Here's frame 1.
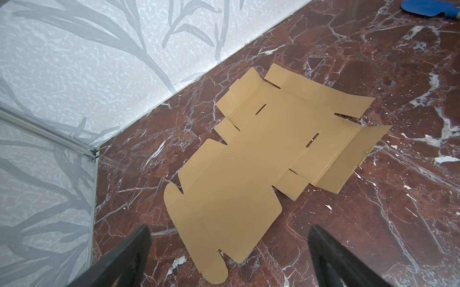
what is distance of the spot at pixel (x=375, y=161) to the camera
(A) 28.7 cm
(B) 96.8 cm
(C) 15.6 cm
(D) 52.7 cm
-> A
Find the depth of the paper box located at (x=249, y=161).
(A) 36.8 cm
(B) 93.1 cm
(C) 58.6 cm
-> A
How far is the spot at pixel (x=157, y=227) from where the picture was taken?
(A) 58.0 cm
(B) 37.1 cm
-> B
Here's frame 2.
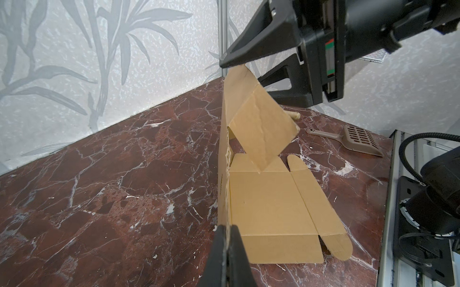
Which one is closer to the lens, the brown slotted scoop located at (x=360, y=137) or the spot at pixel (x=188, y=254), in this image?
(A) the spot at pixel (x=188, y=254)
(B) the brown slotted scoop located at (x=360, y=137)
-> A
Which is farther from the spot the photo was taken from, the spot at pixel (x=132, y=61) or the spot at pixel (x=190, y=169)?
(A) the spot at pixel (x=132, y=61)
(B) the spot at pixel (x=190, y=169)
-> A
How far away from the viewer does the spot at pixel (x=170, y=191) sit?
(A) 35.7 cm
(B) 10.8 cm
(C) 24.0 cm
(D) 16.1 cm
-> A
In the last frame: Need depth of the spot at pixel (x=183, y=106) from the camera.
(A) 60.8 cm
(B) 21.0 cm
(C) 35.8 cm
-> A
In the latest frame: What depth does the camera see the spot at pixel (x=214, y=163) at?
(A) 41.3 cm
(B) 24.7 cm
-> A
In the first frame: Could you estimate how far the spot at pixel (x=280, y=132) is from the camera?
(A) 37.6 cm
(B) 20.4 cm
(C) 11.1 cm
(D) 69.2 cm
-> A
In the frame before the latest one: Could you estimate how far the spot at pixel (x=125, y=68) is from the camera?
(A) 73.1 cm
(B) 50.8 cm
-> B
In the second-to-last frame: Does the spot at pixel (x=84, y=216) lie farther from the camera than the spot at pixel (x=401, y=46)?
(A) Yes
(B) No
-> A
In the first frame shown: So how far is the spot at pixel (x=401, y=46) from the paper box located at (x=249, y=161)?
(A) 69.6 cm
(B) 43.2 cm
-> B
